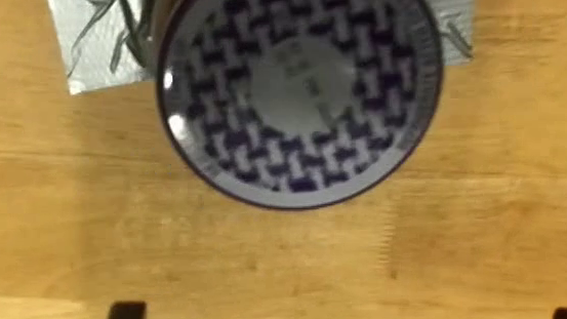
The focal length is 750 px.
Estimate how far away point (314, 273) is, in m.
0.36
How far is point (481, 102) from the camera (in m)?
0.32
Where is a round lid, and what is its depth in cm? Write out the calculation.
Location: (301, 43)
Edges: (159, 60), (438, 88)
Apparent size = sqrt((438 - 159)^2 + (88 - 60)^2) = 280 px
Real size ≈ 6.5 cm
Distance = focal length * real size / apparent size = 750 * 6.5 / 280 = 17.4 cm
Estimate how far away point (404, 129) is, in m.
0.18
